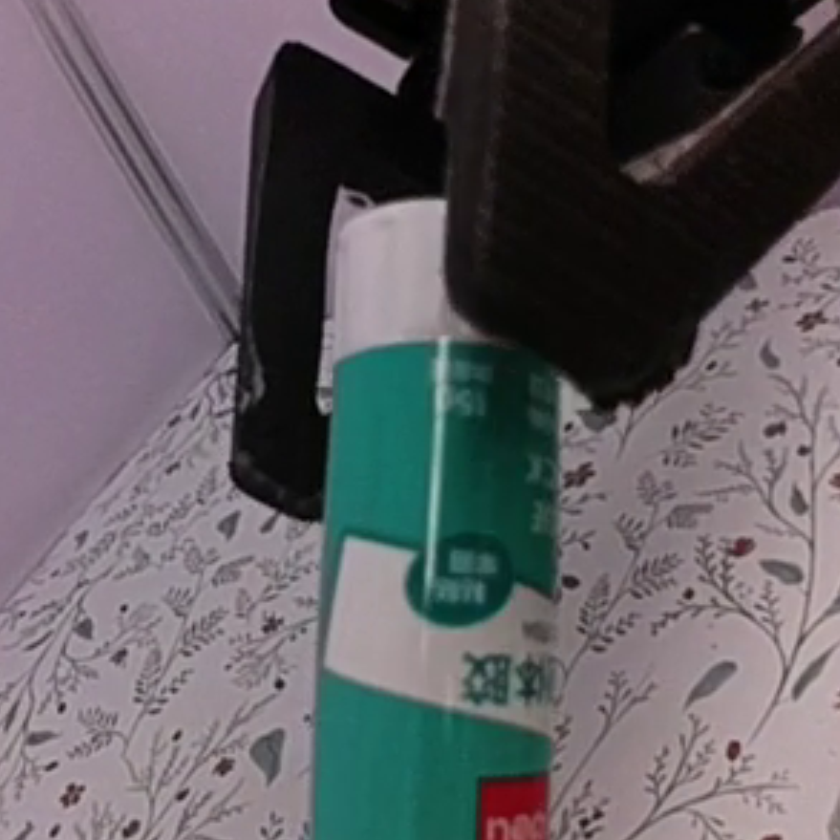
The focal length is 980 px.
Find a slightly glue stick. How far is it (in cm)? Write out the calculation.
Location: (440, 511)
Edge pixels: (319, 670), (554, 681)
Apparent span = √((554 − 319)² + (681 − 670)²) = 235 px
Real span ≈ 2.1 cm
Distance from the camera = focal length × real span / apparent span = 980 × 2.1 / 235 = 8.8 cm
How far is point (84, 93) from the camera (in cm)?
85.5
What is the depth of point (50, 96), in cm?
82.6
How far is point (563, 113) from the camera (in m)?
0.064
